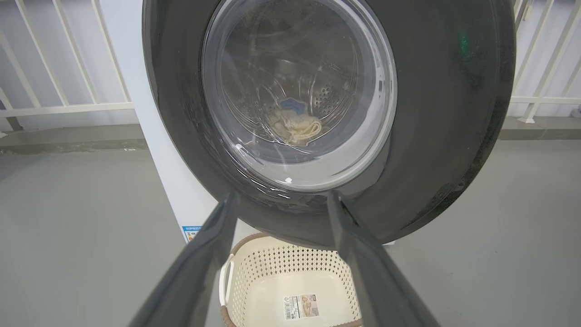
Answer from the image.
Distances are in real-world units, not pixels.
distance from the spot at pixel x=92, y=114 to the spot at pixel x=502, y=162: 209.1 cm
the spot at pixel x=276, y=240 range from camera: 53.3 cm
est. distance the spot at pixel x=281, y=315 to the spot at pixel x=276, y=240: 15.9 cm
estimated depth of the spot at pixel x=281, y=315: 48.9 cm
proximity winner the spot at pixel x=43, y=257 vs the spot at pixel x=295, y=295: the spot at pixel x=295, y=295
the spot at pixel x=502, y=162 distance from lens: 104.8 cm
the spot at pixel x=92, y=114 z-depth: 112.9 cm
